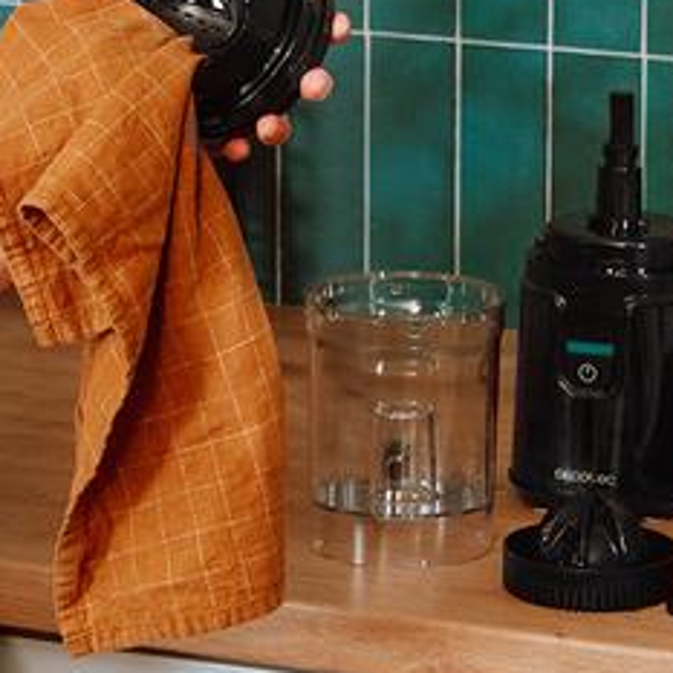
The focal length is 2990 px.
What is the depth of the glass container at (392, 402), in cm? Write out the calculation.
Edges: (403, 271), (403, 569)
Real span ≈ 19.5 cm
Span in pixels = 569 − 271 = 298 px
Depth = focal length × real span ÷ span in pixels = 2990 × 19.5 ÷ 298 = 195.7 cm
